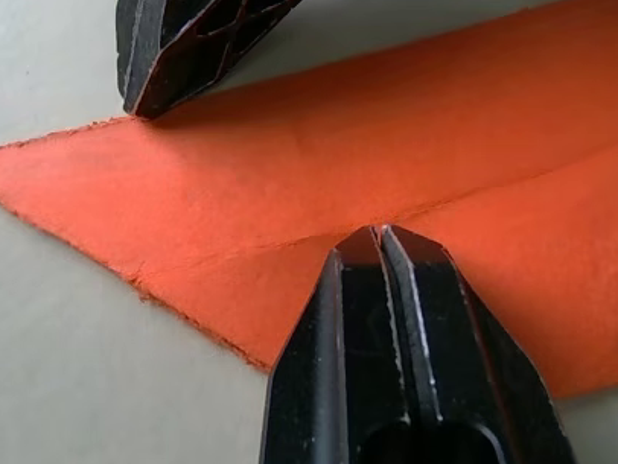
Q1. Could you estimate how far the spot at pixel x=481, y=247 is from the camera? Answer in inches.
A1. 3.9in

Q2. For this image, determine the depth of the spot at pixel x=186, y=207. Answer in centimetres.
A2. 10.8cm

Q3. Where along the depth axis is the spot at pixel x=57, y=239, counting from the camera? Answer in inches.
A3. 4.3in

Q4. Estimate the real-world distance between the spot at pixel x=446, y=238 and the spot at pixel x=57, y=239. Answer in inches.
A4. 2.7in

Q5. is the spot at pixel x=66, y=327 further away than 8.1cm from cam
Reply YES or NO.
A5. YES

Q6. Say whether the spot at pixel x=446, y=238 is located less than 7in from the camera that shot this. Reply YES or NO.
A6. YES

